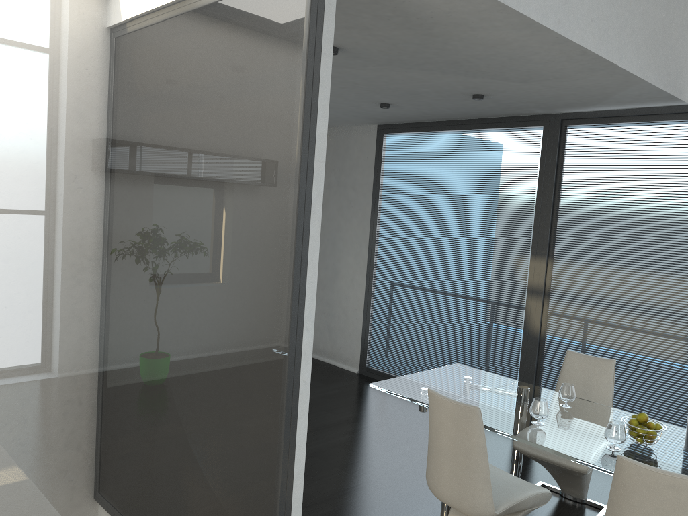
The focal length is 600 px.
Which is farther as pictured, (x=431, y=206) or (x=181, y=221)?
(x=431, y=206)

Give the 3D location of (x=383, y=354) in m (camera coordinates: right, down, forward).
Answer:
(0.42, 1.02, 6.31)

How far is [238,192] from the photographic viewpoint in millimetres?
1852

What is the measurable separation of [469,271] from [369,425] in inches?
65.9

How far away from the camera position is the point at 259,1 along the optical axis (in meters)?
1.83

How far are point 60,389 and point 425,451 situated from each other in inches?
137

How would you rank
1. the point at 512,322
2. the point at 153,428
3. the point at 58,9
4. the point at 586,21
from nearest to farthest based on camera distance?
the point at 58,9 < the point at 153,428 < the point at 586,21 < the point at 512,322

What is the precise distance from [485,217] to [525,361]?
132 centimetres

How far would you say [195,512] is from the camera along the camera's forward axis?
1873 mm

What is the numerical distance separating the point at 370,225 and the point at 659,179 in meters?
2.89

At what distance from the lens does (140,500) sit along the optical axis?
5.70ft

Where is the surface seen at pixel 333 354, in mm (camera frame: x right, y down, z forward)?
(-120, 1109, 6851)

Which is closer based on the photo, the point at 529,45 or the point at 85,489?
the point at 85,489

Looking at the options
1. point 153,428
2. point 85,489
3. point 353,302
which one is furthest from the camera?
point 353,302

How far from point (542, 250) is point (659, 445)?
2.24m

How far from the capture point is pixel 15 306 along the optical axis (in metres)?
1.44

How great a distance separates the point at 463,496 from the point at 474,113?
11.2 ft

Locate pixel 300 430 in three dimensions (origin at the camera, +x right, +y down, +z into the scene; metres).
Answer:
(-0.16, 0.62, 2.14)

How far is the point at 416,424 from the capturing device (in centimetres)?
512

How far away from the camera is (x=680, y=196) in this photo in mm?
4252

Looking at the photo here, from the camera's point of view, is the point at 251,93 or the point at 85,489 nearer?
the point at 85,489

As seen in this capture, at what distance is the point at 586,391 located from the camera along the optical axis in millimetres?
3854

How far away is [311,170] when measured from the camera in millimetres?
2039
